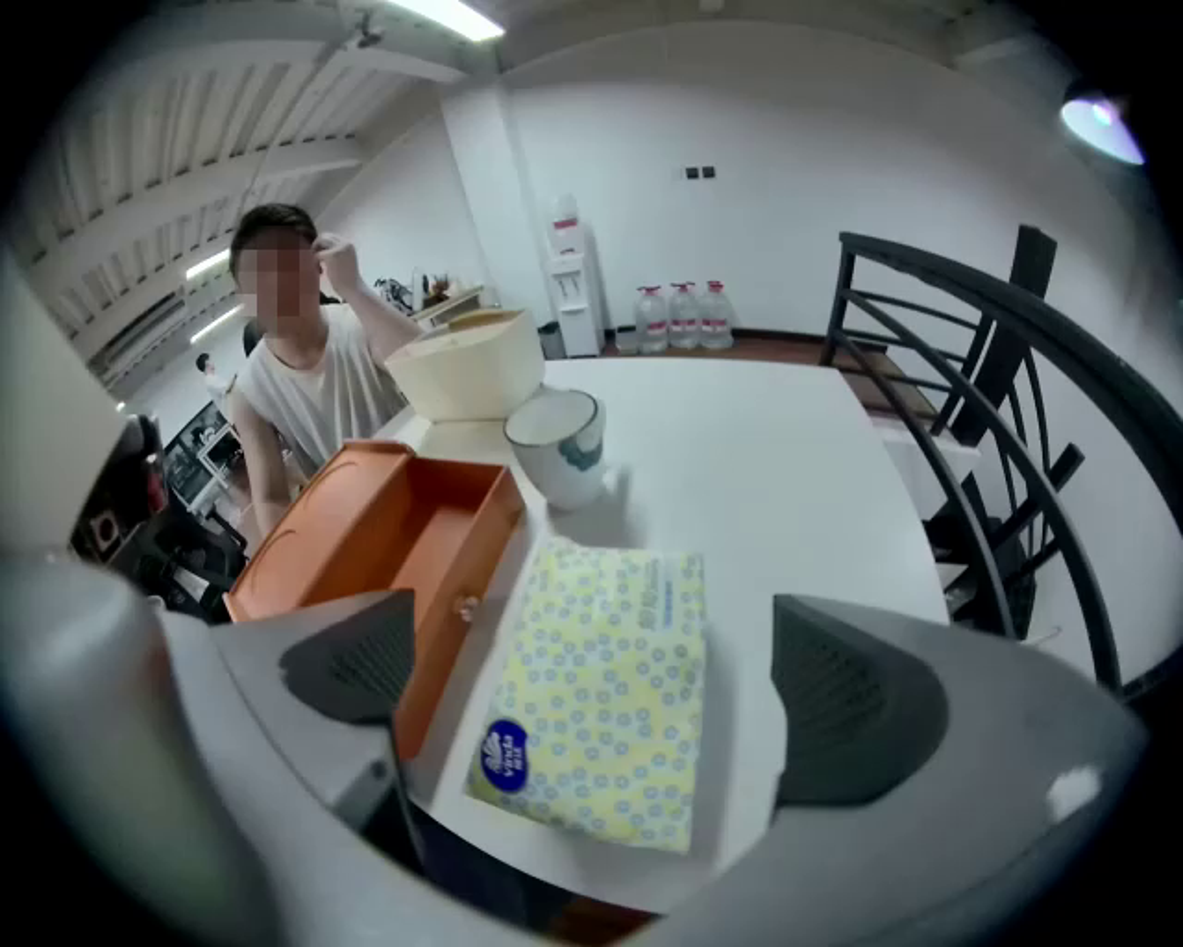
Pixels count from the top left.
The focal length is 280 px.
**Of the orange tray and the tissue pack, which lies nearer to the camera?**
tissue pack

**How much is the width of the white cup? I need it in cm. Number only.**
7.1

**The white cup — how long is it? I need it in cm. Number only.**
10.5

**Camera-to-white cup range? I need it in cm. Number only.**
19.6

